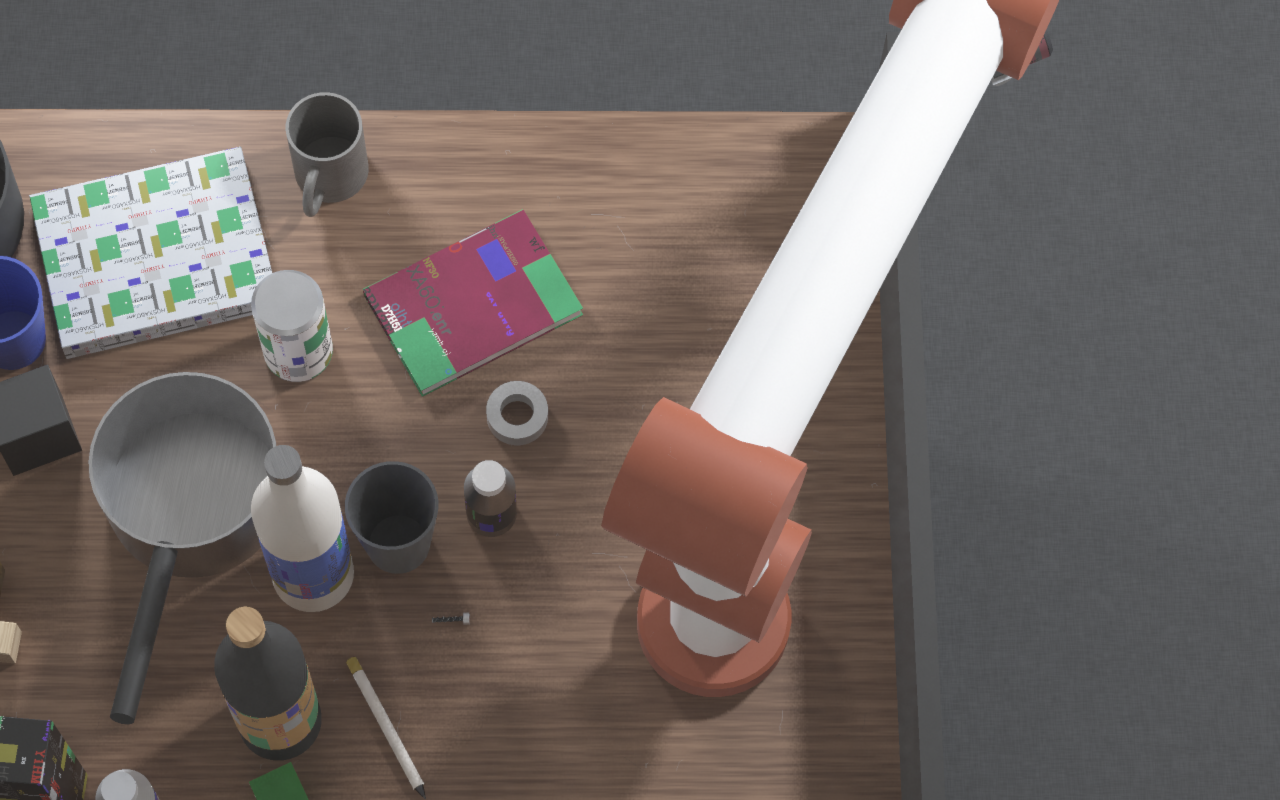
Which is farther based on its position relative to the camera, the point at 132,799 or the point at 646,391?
the point at 646,391

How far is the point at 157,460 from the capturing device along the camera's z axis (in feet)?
8.67

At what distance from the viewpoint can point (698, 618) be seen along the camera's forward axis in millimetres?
2461

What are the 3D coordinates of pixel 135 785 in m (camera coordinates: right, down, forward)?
(-0.435, 0.332, 2.423)

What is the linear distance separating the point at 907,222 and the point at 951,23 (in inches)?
6.96

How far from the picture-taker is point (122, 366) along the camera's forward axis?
268.2 centimetres

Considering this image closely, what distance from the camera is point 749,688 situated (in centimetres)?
257.7

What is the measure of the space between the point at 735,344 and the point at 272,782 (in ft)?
2.23

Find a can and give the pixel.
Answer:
(292,325)

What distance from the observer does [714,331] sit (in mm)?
2710

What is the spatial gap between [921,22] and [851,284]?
0.25 m

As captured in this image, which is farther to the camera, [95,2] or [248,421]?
[95,2]

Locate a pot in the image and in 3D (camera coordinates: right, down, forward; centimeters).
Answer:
(177, 492), at (-43.3, 8.7, 263.3)

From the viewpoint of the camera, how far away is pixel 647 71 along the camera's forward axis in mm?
3763

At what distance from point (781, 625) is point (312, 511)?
455 millimetres

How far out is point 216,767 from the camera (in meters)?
2.54

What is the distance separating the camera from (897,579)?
2.58m

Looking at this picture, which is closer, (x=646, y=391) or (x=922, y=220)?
(x=646, y=391)

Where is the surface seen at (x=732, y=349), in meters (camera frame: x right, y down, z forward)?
(0.069, -0.038, 2.096)
